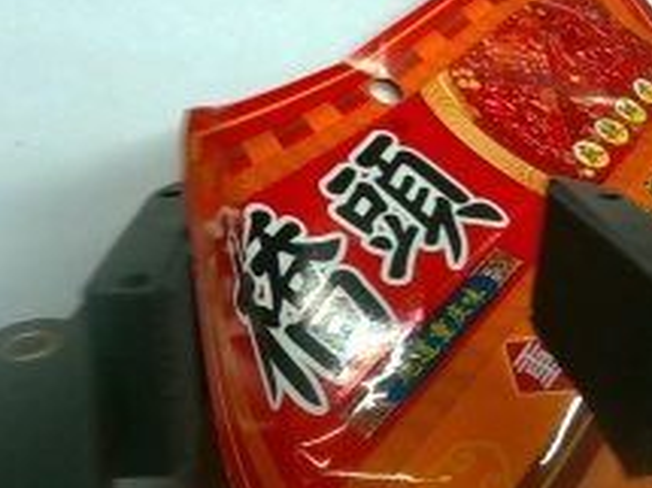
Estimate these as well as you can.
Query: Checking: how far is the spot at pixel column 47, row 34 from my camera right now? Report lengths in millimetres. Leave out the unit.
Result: 132
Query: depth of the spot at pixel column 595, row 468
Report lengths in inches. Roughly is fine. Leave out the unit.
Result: 4
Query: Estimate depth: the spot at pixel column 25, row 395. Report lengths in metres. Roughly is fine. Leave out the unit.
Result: 0.07
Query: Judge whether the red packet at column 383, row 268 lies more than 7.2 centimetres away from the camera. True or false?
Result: true
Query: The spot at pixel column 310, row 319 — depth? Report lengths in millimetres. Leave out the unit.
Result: 111
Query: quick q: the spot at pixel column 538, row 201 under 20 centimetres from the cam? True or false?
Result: true
